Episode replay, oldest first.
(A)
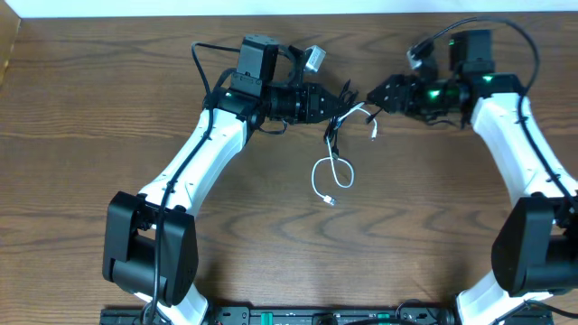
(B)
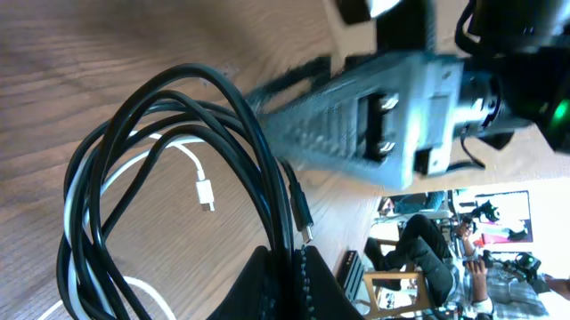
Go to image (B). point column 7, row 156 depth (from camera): 8 inches
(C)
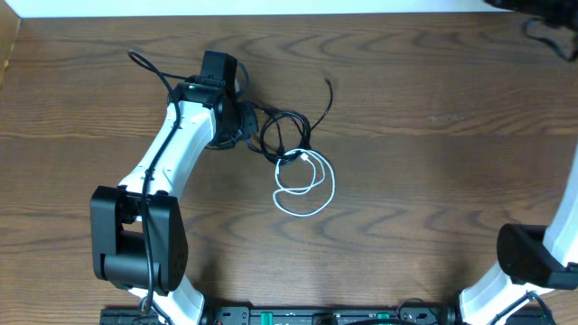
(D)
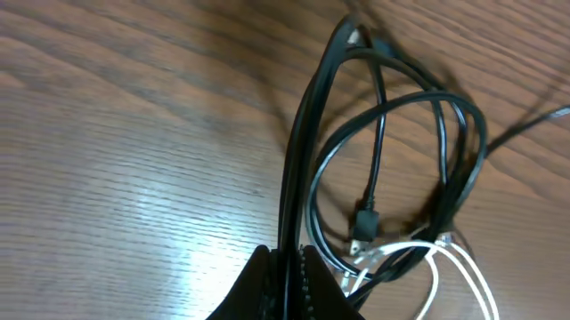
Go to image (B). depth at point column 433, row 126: 6 inches
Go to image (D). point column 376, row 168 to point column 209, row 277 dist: 5 inches
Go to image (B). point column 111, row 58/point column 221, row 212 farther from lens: point column 221, row 212
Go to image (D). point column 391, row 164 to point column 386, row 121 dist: 1 inch
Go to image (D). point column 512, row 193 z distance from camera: 9 inches
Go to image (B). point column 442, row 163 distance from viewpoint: 6 inches
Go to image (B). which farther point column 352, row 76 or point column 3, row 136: point column 3, row 136
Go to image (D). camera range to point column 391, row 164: 8 inches
